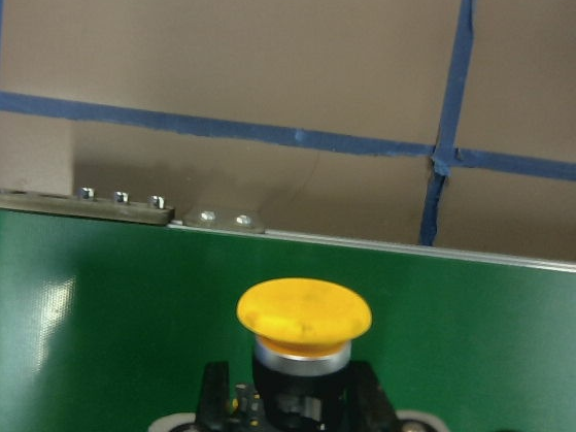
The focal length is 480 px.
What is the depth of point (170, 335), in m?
0.20
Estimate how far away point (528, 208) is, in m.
0.26
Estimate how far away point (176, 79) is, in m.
0.25
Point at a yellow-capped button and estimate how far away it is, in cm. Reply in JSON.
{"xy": [302, 316], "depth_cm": 13.9}
